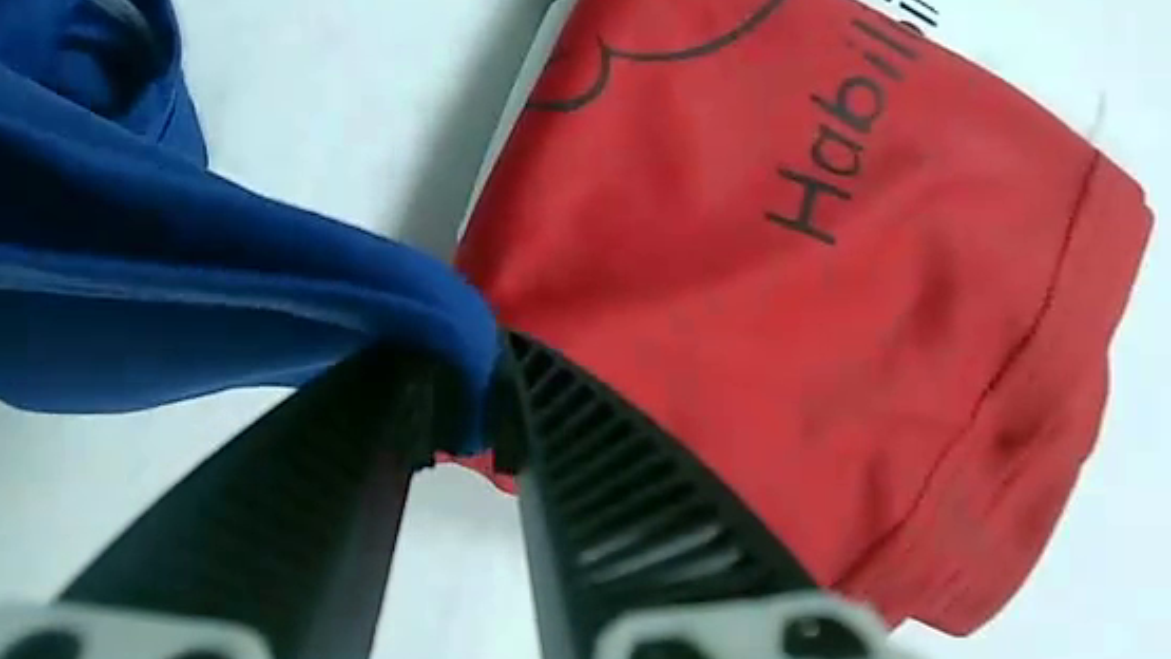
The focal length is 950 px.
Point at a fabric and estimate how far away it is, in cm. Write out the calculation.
Position in the image: (821, 243)
Edges: (528, 102), (1096, 432)
Apparent span = √((1096 − 528)² + (432 − 102)²) = 657 px
True span ≈ 15.9 cm
Distance = focal length × true span / apparent span = 950 × 15.9 / 657 = 23.0 cm
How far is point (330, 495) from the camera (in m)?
0.099
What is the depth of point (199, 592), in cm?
8.3
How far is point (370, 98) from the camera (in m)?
0.240
